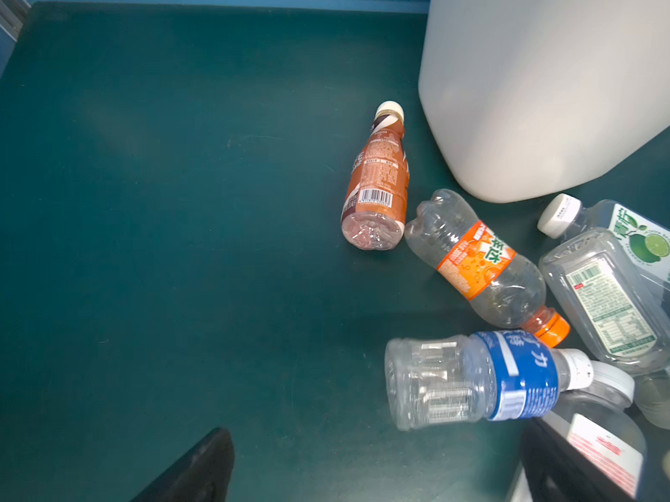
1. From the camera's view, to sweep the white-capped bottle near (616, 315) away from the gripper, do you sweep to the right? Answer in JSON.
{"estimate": "yes"}
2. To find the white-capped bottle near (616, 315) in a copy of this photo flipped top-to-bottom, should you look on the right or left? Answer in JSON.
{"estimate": "right"}
